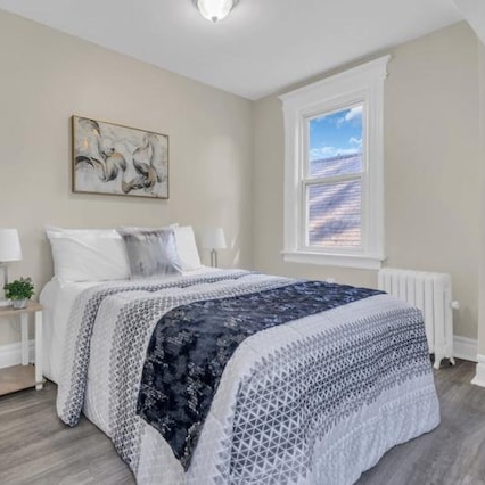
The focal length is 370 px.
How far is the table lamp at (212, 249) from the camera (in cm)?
366.2
